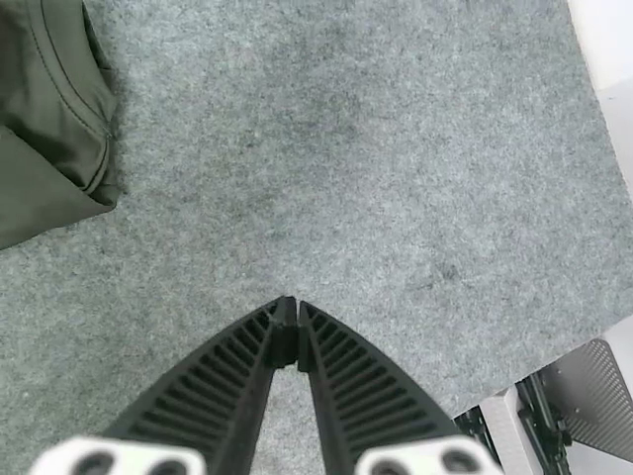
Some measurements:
Query: dist pixel (96, 382) to pixel (81, 197), in cm? No need to be exact.
Result: Estimated: 11 cm.
Query: What's the camera's distance to pixel (81, 197), in cm? No need to be exact.
Result: Looks like 25 cm.
Query: Could you check if pixel (96, 382) is closer to the camera than 60 cm?
Result: yes
Query: Is pixel (583, 395) further back in the scene than pixel (467, 88)?
Result: yes
Query: in the picture how much farther away pixel (301, 157) is than pixel (131, 461)
Answer in cm. No need to be exact.
Result: Around 24 cm deeper.
